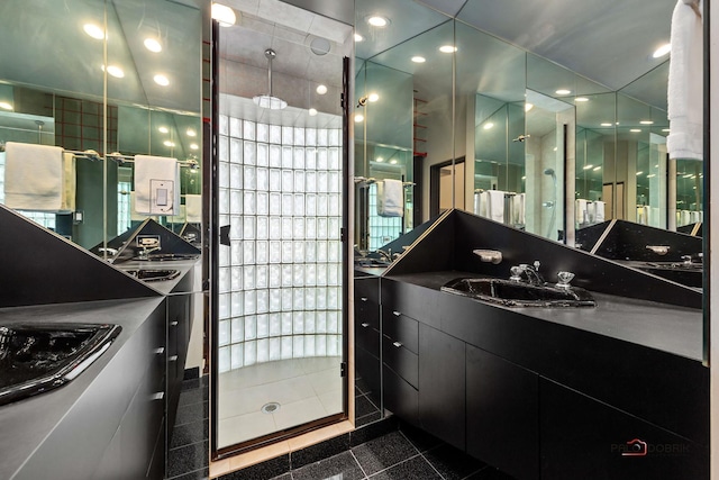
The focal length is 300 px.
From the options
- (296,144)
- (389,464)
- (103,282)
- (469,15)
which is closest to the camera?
(103,282)

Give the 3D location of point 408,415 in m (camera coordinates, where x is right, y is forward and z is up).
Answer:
(0.27, 1.70, -0.98)

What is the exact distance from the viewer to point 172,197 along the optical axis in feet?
4.95

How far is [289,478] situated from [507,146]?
86.8 inches

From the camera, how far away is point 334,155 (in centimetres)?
238

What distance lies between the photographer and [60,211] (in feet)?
4.09

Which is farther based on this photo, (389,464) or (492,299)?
(389,464)

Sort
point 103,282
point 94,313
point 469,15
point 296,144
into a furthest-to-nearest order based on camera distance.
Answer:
point 296,144, point 469,15, point 103,282, point 94,313

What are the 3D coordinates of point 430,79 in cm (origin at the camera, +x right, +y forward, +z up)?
(50, 215, 113)

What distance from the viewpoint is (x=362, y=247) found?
1.99 meters

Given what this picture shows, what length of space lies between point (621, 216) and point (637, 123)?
0.38 meters

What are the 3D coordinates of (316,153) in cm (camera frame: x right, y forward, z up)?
(-34, 238, 68)

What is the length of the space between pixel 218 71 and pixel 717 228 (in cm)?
191

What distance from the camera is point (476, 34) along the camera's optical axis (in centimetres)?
198

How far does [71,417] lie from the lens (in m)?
0.52

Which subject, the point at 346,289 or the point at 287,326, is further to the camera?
the point at 287,326

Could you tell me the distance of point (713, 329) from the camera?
59 centimetres

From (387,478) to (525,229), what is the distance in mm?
1498

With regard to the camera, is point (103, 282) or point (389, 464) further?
point (389, 464)

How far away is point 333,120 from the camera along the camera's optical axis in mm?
2240

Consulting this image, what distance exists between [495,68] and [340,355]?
7.10 feet

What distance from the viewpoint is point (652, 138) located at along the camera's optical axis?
1174mm

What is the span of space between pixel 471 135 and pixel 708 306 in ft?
5.51
